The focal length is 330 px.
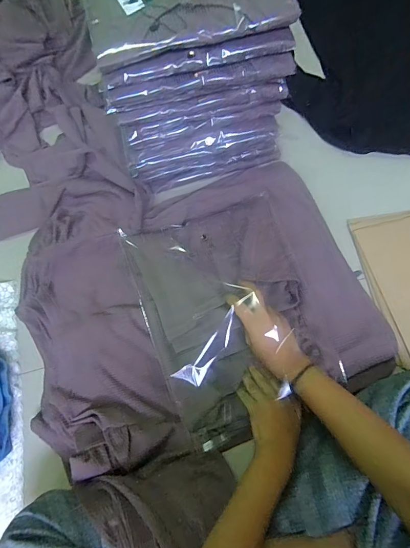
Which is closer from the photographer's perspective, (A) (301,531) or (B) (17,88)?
(A) (301,531)

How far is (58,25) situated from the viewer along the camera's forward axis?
2.578 ft

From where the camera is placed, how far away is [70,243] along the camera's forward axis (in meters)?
0.57

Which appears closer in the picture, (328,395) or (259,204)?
(328,395)

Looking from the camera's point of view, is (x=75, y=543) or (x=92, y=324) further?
(x=92, y=324)

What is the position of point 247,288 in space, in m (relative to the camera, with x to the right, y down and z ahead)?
(0.059, 0.021, 0.452)

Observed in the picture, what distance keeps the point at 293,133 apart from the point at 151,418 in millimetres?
588

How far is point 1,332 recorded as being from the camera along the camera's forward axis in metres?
0.55

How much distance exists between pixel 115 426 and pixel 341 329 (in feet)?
1.15

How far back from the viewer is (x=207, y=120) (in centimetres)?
55.4

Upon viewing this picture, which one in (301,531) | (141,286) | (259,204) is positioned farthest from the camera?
(259,204)

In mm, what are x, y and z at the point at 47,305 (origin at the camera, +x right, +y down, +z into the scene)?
(-258, 53, 543)

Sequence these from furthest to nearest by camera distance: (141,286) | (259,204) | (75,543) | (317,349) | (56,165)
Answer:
(56,165) > (259,204) > (141,286) > (317,349) > (75,543)

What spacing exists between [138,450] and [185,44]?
1.748 feet

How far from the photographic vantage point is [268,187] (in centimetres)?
61.7

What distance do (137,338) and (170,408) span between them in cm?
11.9

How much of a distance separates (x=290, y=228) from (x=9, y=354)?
1.665 ft

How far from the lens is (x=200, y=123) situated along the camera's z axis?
0.56 m

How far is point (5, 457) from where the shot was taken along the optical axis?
0.47 m

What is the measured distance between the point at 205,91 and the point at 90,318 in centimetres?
38.7

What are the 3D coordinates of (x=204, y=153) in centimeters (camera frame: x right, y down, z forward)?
(0.0, -21.5, 60.9)

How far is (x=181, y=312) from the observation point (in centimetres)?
49.4

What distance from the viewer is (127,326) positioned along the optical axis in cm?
51.7
